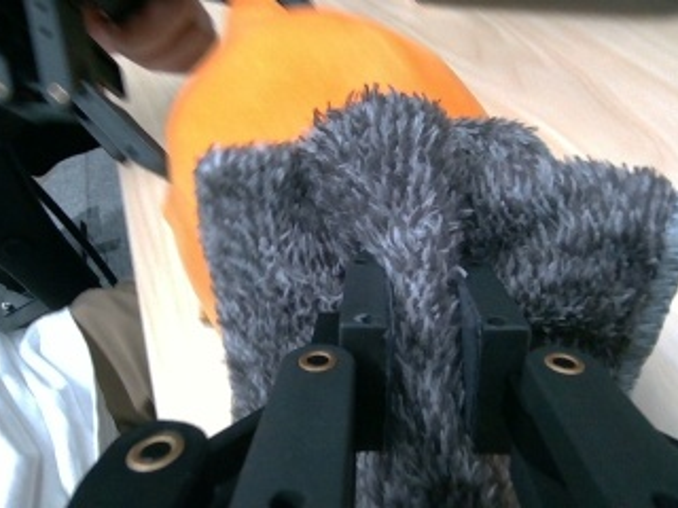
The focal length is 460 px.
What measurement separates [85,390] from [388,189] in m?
0.314

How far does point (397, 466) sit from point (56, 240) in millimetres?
504

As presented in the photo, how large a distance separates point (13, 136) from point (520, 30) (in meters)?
0.371

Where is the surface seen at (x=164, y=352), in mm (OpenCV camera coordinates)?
(-82, 47, 223)

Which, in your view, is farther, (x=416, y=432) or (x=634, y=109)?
(x=634, y=109)

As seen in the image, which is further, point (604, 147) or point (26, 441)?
point (26, 441)

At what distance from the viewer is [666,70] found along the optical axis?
0.222 meters

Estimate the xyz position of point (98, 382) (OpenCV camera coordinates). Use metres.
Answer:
(-0.165, 0.088, 0.327)

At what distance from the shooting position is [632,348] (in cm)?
8.8

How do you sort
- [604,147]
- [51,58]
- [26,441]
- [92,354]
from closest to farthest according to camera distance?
[51,58], [604,147], [26,441], [92,354]

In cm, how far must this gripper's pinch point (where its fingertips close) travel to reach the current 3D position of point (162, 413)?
14.5

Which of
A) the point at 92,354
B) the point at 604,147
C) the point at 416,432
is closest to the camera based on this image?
the point at 416,432

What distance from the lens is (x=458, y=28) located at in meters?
0.298

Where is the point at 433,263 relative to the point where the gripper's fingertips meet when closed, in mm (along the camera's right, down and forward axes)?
(0, -5, -33)

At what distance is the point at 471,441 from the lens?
7.5 centimetres

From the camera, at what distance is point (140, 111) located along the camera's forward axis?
0.367m

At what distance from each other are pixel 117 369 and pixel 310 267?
303 mm

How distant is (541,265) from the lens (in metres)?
0.082

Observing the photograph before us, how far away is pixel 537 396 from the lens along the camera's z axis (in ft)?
0.200

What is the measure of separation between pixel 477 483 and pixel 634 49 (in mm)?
259

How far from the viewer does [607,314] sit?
3.30 inches

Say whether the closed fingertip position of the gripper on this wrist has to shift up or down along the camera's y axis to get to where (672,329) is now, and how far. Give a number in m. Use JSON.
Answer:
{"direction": "down", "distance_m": 0.020}

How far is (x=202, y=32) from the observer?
0.240m

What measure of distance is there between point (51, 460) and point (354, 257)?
28.5 centimetres

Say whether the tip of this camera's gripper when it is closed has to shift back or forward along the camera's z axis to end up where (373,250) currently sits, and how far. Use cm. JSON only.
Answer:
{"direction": "back", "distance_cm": 2.5}

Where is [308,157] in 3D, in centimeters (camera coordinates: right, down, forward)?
(-0.6, -1.9, 8.9)
